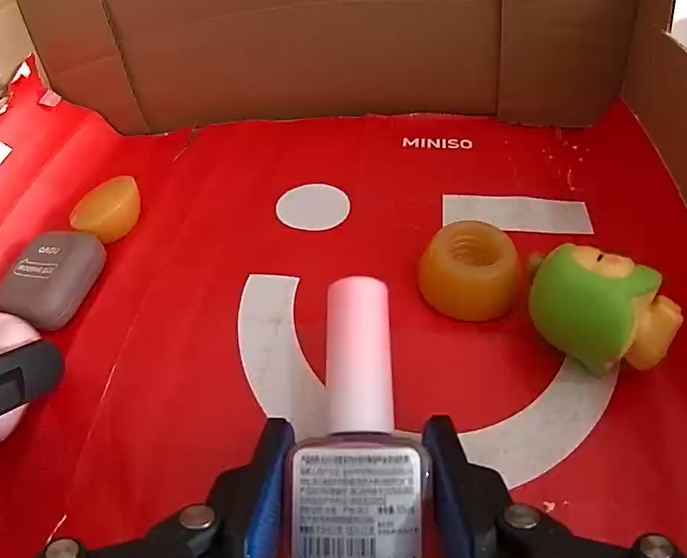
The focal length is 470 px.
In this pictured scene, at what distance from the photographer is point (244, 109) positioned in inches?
10.01

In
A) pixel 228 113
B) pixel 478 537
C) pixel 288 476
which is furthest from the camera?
pixel 228 113

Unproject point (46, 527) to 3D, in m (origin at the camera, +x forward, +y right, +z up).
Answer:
(0.113, -0.099, -0.079)

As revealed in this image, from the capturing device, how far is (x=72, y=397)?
0.479 feet

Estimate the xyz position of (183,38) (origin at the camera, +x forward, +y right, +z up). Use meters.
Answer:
(0.223, -0.089, 0.135)

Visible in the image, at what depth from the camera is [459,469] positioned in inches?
3.51

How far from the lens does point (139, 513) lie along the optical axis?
0.384 ft

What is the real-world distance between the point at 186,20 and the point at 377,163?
0.133m

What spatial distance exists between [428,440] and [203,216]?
147 millimetres

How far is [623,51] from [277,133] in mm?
190

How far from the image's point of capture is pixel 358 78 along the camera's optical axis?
230mm

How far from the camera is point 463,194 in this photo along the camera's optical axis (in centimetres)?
19.9

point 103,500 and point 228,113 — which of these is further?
point 228,113

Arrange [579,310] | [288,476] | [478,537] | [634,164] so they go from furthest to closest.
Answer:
[634,164] → [579,310] → [288,476] → [478,537]

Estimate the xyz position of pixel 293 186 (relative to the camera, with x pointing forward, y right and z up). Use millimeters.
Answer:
(212, -23, 43)

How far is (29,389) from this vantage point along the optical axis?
0.434 ft

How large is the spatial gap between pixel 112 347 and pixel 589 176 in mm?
222

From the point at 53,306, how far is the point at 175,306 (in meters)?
0.054

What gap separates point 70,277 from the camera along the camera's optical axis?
0.171m

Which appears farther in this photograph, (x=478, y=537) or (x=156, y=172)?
(x=156, y=172)

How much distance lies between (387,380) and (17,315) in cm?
16.0

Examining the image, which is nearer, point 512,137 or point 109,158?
point 512,137

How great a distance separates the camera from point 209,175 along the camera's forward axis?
227 mm
